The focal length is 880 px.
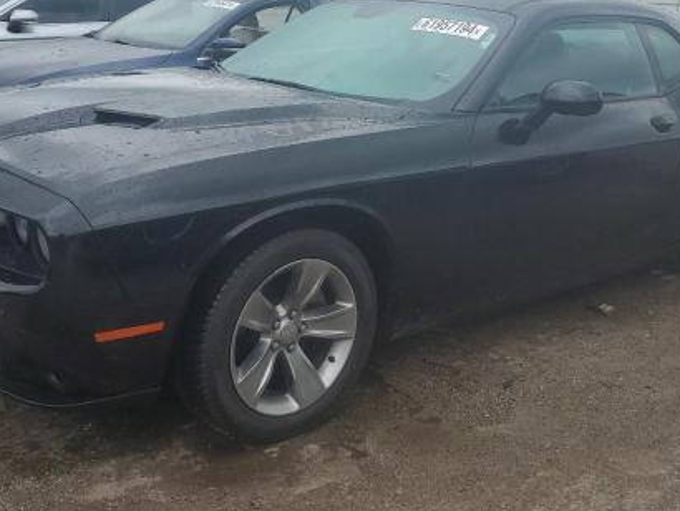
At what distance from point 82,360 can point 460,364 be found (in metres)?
1.77

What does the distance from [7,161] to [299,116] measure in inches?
40.4

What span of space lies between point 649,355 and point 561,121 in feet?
3.86

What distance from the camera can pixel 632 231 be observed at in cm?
416

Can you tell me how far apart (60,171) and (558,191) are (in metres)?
2.04

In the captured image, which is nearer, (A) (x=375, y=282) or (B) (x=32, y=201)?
(B) (x=32, y=201)

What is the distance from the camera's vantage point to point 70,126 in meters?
3.01

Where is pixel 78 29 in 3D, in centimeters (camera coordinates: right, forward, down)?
(-248, 831, -215)

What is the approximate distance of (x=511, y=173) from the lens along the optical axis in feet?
11.4

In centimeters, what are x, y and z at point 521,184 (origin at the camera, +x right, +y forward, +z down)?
(73, 352, -28)

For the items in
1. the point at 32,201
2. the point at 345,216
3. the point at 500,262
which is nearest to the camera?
the point at 32,201

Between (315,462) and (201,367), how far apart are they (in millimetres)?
550

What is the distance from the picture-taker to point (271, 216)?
2.78m

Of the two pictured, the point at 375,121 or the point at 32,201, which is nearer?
the point at 32,201

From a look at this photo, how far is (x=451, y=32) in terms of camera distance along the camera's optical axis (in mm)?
3751

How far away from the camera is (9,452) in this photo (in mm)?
2941

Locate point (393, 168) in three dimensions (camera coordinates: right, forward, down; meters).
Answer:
(0.19, 3.11, -0.31)

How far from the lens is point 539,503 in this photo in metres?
2.84

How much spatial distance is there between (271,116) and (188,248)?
75 cm

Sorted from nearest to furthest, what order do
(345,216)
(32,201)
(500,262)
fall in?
(32,201)
(345,216)
(500,262)

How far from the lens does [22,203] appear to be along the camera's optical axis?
2.53 m

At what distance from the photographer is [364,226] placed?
3092 millimetres

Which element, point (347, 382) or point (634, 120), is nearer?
point (347, 382)
